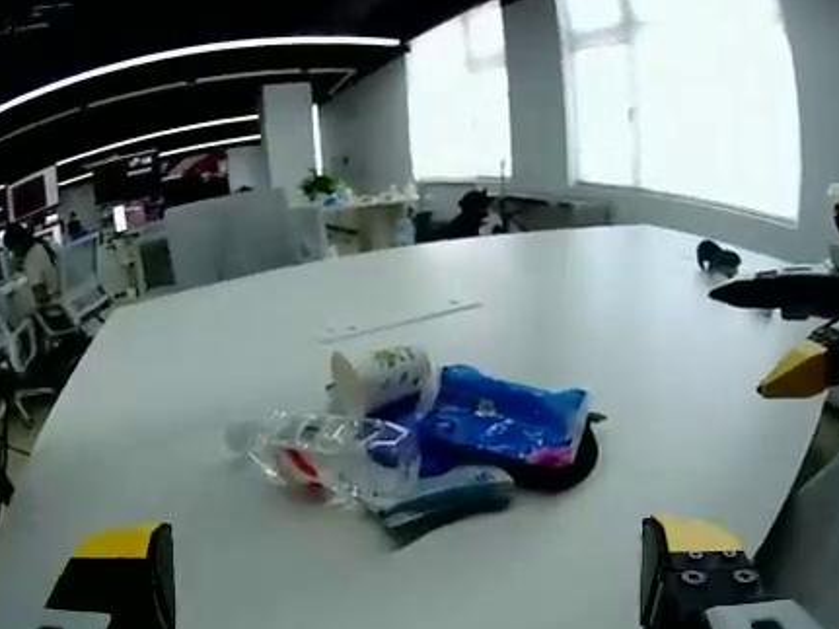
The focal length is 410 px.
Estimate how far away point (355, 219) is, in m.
4.442
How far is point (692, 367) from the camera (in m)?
0.449
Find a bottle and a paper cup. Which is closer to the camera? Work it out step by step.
Bottle: pixel (351, 458), depth ≈ 33.2 cm
Paper cup: pixel (390, 374), depth ≈ 38.0 cm
Comparison: 33.2 < 38.0
Answer: bottle
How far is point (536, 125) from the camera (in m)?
2.727
